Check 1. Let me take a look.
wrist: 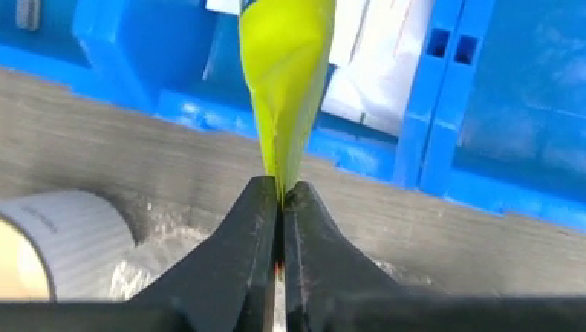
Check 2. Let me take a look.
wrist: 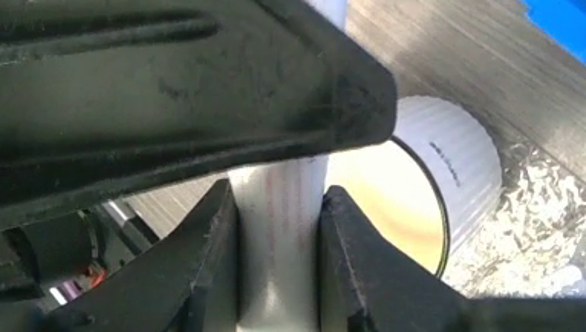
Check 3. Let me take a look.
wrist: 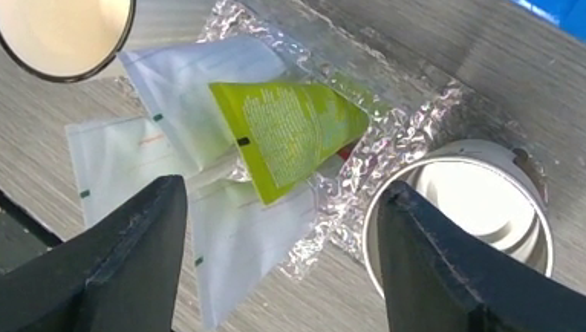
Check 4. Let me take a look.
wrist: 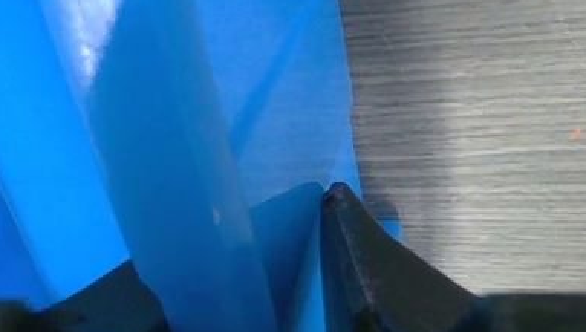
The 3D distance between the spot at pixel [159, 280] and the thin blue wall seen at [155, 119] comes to 2.1 centimetres.
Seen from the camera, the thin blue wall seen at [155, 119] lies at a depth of 7.2 centimetres.
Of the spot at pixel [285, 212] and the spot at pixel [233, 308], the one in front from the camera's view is the spot at pixel [233, 308].
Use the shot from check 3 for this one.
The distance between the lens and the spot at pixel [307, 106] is 25.9 centimetres.
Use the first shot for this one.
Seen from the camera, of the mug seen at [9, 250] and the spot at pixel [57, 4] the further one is the spot at pixel [57, 4].
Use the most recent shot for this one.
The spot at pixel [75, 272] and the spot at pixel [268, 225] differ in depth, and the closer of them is the spot at pixel [268, 225].
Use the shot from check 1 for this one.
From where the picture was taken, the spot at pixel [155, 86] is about 33.7 centimetres away.
